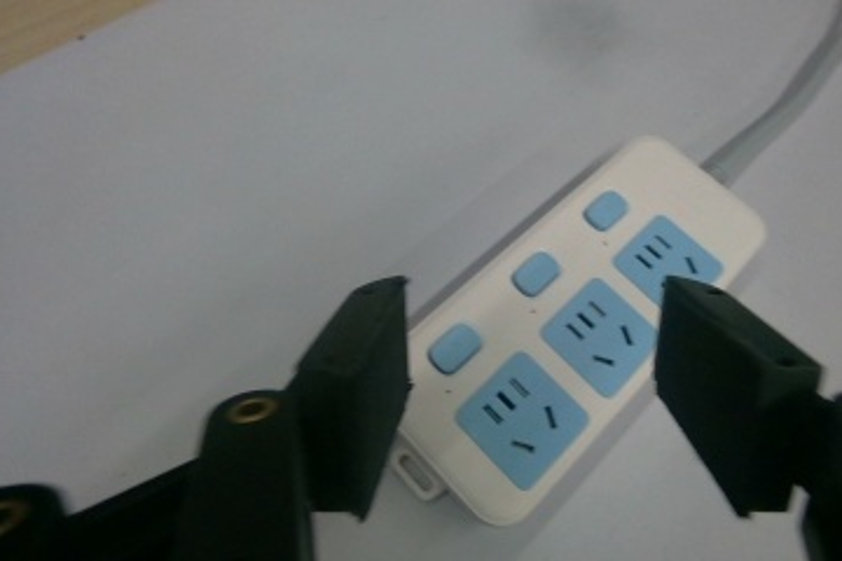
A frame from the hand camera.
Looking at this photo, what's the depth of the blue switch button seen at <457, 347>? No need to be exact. About 0.18 m
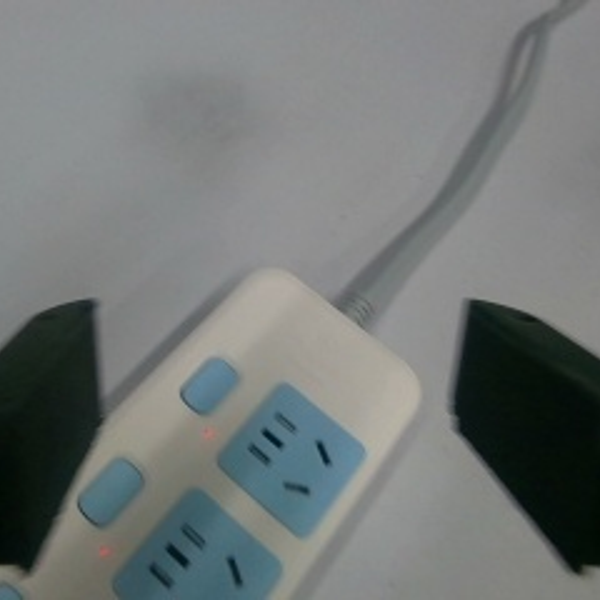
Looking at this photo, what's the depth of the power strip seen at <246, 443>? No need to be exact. About 0.16 m
